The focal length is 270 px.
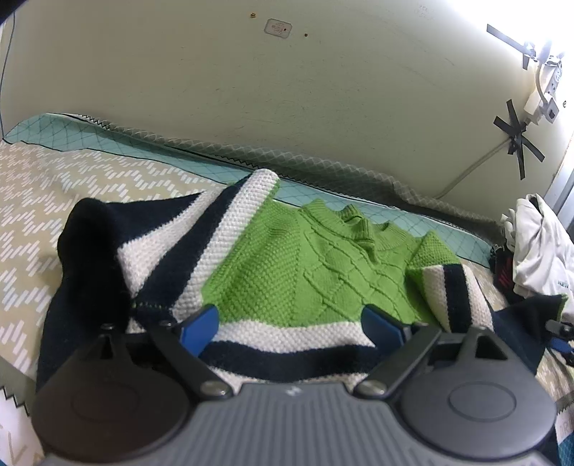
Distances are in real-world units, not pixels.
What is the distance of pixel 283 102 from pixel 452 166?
33.5 cm

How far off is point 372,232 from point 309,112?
20.6cm

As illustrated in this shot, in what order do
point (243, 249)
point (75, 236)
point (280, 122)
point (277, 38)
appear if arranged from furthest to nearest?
point (280, 122), point (277, 38), point (243, 249), point (75, 236)

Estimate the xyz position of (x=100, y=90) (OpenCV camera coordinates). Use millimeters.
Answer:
(-289, -237, 278)

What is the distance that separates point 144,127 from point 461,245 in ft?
1.812

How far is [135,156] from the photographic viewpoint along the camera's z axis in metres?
0.286

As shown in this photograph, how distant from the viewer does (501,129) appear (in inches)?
15.07

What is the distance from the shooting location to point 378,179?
0.408 meters

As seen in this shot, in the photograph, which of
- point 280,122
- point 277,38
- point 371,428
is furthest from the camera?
point 280,122

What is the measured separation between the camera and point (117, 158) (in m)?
0.266

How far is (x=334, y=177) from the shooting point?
1.293ft

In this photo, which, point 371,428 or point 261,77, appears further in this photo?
point 261,77

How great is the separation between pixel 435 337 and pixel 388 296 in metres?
0.125

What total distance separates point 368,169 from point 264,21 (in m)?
0.283

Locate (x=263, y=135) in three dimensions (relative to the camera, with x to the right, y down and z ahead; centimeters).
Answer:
(-4.0, -16.2, 36.7)

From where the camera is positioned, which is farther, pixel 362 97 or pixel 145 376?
pixel 362 97

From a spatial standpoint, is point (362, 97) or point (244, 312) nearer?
point (244, 312)

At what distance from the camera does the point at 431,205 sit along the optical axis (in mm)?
447

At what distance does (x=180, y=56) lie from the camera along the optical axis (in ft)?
0.913

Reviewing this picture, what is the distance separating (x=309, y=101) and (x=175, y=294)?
0.331 m

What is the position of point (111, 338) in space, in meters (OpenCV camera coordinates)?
(-0.065, 0.033, 0.077)

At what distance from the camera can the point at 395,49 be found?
0.300 m

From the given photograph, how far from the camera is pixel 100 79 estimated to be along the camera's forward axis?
0.268m
